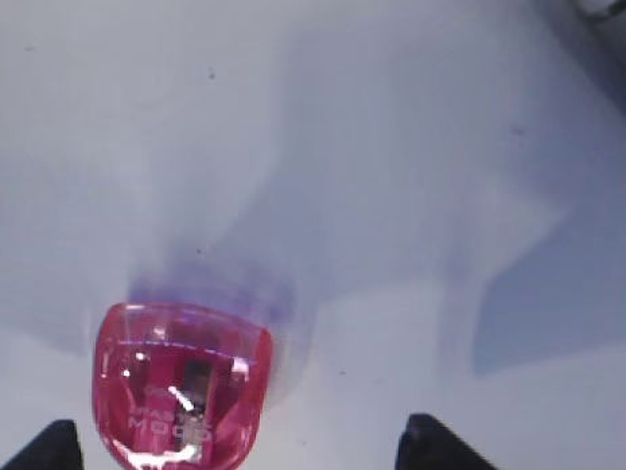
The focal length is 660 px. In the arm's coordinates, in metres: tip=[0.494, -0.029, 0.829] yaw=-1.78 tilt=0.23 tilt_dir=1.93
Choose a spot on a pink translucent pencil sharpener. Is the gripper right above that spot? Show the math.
Pink translucent pencil sharpener: at (179, 380)
Where the gripper would land: (250, 372)
Gap right in the image ~ -0.015 m
Gap up in the image ~ -0.002 m
Image right, in the arm's axes = (cos(yaw), sin(yaw)) = (cos(-1.78), sin(-1.78)) = (-0.208, -0.978)
Image up, in the arm's axes = (-sin(yaw), cos(yaw)) = (0.978, -0.208)
Move = gap right * image right + gap up * image up = -0.015 * (-0.208, -0.978) + (-0.002) * (0.978, -0.208) = (0.001, 0.015) m
Target = tip + move = (0.494, -0.029) + (0.001, 0.015) = (0.495, -0.014) m
Length of the move = sqrt(0.001**2 + 0.015**2) = 0.015 m
Lined up (within 0.02 m)? 0.015 < 0.02, so yes
